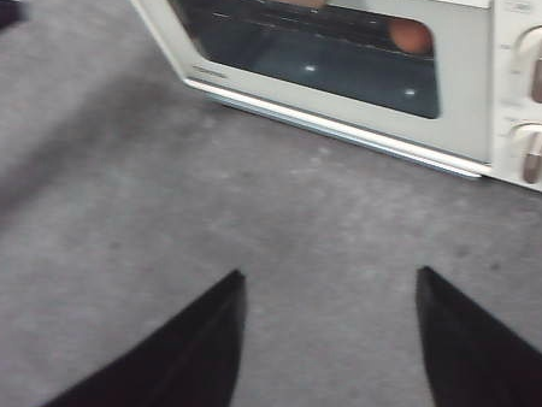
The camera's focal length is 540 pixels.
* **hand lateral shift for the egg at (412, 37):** Right by 51 mm.
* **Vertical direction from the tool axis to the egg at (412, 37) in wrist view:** Up.
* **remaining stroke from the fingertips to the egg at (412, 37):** 230 mm.
